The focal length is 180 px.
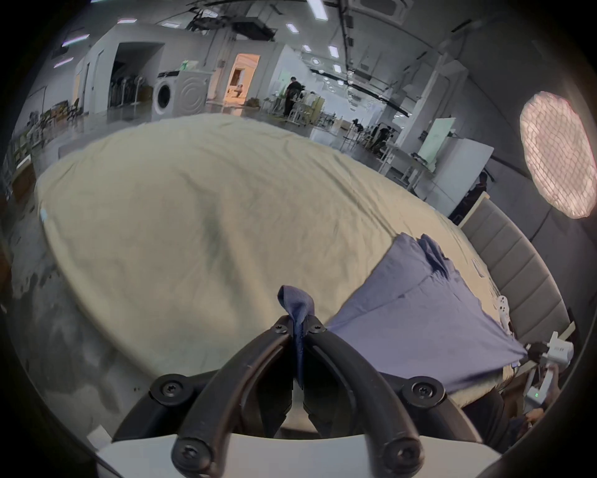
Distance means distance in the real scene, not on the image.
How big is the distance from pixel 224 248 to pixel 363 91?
829.4 centimetres

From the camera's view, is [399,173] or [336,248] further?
[399,173]

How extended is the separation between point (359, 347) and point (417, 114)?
6.68m

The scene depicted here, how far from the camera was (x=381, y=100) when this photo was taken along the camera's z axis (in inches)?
205.91

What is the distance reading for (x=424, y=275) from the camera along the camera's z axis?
314 millimetres

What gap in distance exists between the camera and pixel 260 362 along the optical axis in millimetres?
59

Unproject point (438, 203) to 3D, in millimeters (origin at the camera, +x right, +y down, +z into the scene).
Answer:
(2595, -671, 2591)

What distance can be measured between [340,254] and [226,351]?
0.21m

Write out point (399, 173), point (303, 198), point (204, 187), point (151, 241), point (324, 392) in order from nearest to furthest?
point (324, 392)
point (151, 241)
point (204, 187)
point (303, 198)
point (399, 173)

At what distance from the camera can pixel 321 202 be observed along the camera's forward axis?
0.37 metres

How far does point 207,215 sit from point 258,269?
112 mm

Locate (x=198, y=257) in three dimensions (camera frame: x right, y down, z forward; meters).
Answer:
(-0.113, 0.020, 0.179)

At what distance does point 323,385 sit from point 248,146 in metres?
0.59

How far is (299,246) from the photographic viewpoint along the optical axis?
251 millimetres

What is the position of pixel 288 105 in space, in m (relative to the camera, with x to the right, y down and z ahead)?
(-0.347, -4.491, 4.816)

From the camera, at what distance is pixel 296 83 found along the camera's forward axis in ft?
15.58

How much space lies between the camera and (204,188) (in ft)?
0.89

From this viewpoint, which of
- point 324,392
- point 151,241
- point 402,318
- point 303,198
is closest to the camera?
point 324,392

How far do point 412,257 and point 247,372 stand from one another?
400 mm

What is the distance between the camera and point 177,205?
22.1 centimetres

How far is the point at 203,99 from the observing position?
1725 mm

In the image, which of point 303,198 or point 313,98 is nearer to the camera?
point 303,198

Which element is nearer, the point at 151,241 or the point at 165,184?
the point at 151,241
